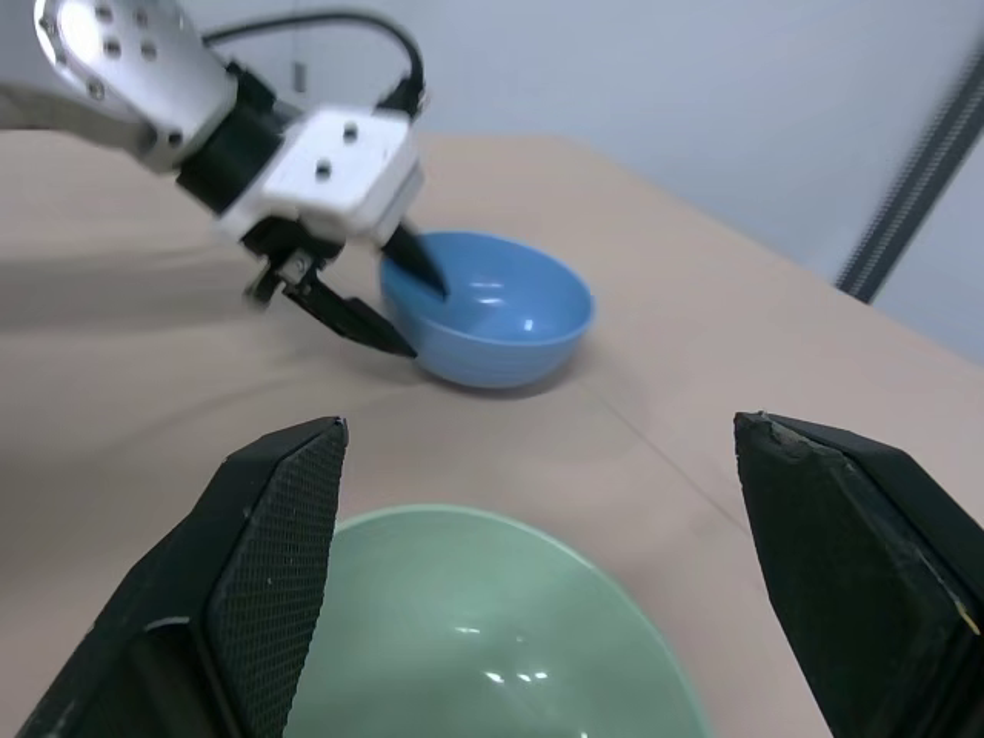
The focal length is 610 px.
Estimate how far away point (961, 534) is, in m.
0.06
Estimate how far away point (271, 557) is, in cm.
7.0
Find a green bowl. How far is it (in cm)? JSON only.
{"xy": [475, 629], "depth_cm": 22.4}
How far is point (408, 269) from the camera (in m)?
0.33
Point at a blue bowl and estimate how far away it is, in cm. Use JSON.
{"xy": [501, 315], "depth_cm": 40.1}
